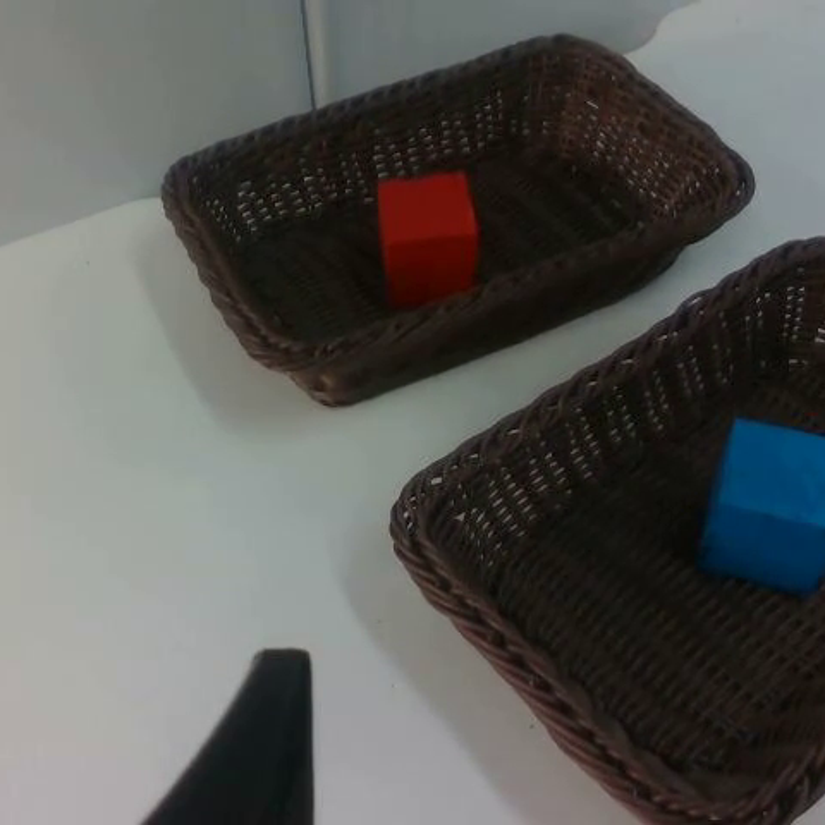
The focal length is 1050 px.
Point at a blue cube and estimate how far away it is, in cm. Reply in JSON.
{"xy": [779, 502], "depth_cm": 44.0}
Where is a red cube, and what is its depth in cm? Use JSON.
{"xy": [427, 234], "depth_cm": 55.8}
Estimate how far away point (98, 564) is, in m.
0.524
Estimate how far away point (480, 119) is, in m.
0.663
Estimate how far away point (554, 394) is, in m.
0.488
